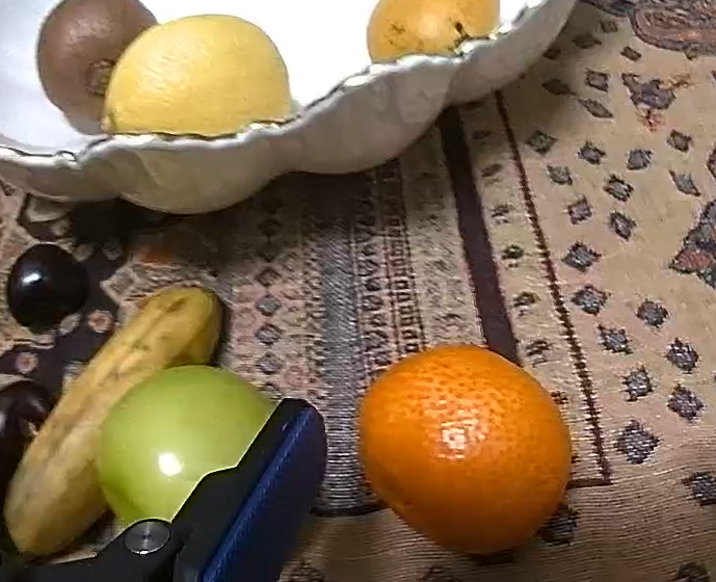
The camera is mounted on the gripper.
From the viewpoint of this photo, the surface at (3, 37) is 9.6 inches away.
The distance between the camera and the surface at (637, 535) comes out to 5.2 inches.
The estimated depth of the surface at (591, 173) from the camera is 7.7 inches.
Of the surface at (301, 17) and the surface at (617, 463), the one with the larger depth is the surface at (301, 17).
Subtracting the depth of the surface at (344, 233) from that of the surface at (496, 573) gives -2.6 inches.
